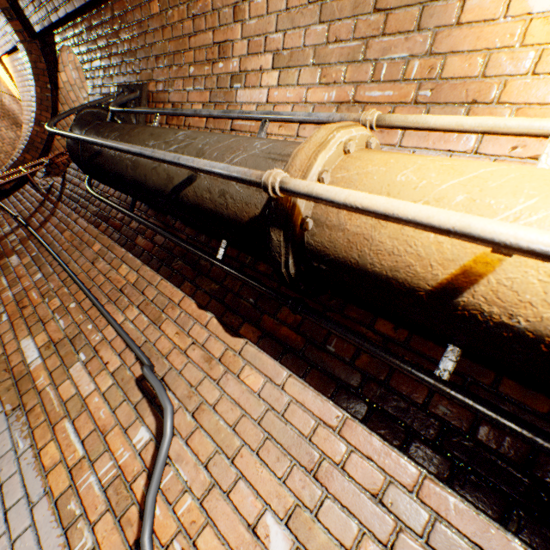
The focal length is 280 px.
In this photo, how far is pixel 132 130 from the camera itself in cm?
162

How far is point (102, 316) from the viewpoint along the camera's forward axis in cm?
204

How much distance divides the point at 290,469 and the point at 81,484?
1009 mm

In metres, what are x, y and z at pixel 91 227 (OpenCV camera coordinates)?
(-1.94, -0.51, 2.91)

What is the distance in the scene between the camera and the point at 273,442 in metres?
1.20

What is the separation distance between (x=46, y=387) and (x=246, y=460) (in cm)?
141

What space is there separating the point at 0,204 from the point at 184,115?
4.41 meters

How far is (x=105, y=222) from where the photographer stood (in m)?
2.84

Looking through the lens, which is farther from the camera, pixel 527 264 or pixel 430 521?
pixel 430 521

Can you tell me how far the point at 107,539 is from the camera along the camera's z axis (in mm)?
1128

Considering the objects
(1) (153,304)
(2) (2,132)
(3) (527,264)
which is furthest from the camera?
(2) (2,132)

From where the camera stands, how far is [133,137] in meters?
1.54

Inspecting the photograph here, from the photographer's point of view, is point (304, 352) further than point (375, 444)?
Yes

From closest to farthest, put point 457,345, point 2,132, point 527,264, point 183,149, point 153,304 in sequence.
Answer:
1. point 527,264
2. point 457,345
3. point 183,149
4. point 153,304
5. point 2,132

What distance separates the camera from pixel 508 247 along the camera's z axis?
0.42m

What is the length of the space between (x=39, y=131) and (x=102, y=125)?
4.40 metres

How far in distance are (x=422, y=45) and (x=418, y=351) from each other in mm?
1316

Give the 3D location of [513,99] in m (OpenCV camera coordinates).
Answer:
(0.90, -0.66, 1.04)

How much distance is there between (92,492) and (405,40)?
2496mm

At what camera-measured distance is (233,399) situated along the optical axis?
1372 millimetres

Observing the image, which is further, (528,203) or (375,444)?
(375,444)

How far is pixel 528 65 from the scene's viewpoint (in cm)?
100

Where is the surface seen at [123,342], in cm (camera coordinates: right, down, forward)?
(-101, 45, 182)
